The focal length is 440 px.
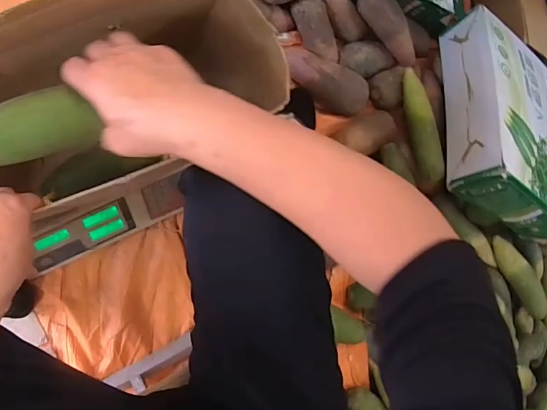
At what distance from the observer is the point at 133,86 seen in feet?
0.94

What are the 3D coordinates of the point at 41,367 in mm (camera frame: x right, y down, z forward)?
(-233, 170, 386)

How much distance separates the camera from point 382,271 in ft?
0.84

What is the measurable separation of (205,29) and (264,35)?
123 millimetres

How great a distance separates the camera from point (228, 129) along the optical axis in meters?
0.27

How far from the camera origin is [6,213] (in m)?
0.28

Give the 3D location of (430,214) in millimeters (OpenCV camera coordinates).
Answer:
(100, 4, 264)

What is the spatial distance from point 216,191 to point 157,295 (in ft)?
1.35

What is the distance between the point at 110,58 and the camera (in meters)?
0.30

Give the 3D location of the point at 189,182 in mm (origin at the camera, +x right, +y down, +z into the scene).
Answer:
(-71, -19, 366)

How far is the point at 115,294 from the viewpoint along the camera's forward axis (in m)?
0.68

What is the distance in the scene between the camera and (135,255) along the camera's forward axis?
2.278 ft

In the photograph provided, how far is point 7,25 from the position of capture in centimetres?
25.7

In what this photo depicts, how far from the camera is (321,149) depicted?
264 mm
